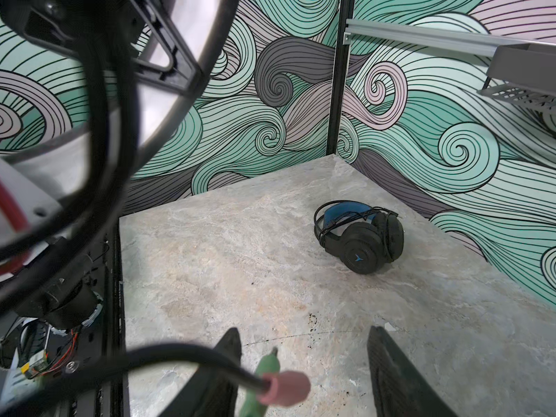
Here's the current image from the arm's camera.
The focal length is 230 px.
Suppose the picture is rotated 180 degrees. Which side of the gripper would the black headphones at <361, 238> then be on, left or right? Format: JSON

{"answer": "left"}

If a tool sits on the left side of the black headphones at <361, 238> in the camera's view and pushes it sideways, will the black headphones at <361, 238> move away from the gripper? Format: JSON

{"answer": "yes"}

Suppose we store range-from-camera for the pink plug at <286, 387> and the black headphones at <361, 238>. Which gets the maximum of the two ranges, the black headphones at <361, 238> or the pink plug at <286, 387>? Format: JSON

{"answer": "the black headphones"}

